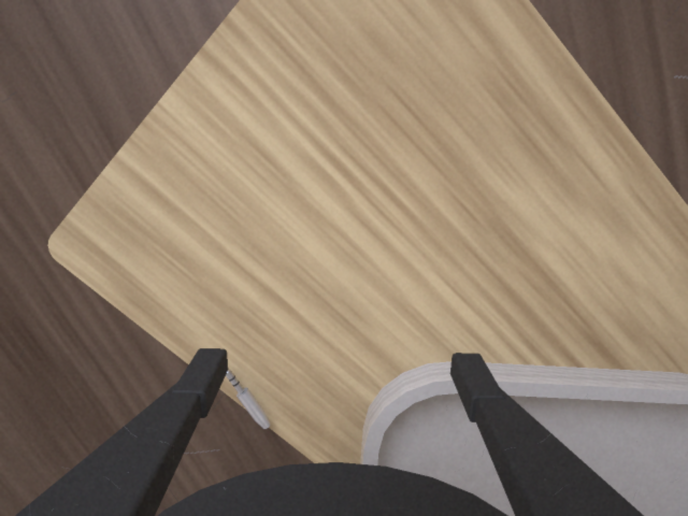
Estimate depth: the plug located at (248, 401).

About 21.7 cm

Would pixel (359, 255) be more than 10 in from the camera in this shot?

No

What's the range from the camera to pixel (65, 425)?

About 23.3 cm

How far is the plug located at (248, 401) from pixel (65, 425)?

About 10.4 cm

